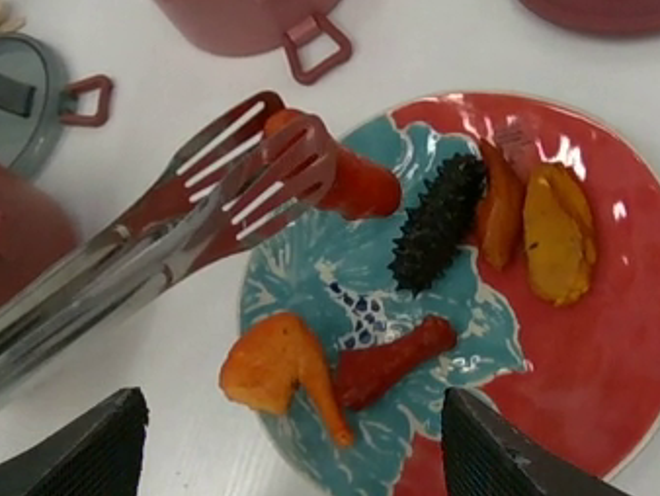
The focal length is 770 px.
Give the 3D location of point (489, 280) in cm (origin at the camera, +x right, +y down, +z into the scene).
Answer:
(7.6, 1.6, 36.8)

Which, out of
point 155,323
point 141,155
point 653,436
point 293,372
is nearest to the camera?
point 653,436

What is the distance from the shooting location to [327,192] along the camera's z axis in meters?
0.321

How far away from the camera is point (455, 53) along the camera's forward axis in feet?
1.428

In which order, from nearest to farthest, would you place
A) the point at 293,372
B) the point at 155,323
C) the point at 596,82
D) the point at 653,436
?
the point at 653,436 < the point at 293,372 < the point at 596,82 < the point at 155,323

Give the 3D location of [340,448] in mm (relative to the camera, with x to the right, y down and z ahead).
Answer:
(5, 94, 356)

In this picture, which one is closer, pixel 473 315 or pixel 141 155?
pixel 473 315

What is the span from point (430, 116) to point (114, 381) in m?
0.233

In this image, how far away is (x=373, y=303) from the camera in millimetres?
386

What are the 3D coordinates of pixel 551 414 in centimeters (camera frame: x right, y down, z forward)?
(9.6, 7.3, 33.2)

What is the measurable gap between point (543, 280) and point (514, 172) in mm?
60

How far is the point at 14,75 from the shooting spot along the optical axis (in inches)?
21.82

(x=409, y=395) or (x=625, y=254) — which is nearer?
(x=625, y=254)

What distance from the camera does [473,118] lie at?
15.37 inches

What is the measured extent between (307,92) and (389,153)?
0.086 metres

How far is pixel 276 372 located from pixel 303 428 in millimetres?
32

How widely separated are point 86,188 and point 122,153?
1.31 inches

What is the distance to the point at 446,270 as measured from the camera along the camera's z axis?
0.376 meters

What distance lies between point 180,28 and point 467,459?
427 mm

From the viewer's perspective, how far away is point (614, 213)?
0.348m

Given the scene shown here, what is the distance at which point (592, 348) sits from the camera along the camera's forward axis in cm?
33.4

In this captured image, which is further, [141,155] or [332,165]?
[141,155]

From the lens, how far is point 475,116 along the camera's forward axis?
39.0cm
